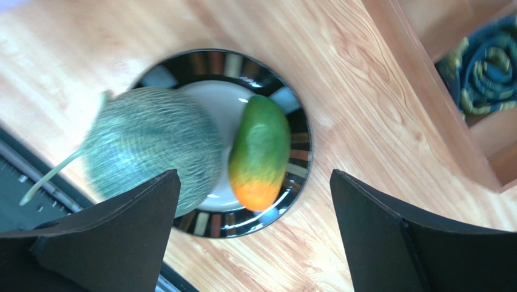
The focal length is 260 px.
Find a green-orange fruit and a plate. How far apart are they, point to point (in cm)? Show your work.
Green-orange fruit: at (261, 152), depth ≈ 24.7 cm
Plate: at (298, 121), depth ≈ 29.0 cm
Difference across the image ≈ 5.3 cm
Depth difference = 29.0 - 24.7 = 4.3 cm
Distance = √(difference across the image² + depth difference²) = √(5.3² + 4.3²) = 6.8 cm
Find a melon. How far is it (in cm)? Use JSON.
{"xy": [152, 149], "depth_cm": 19.0}
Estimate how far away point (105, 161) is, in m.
0.191
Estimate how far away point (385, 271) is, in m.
0.085
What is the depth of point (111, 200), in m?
0.098
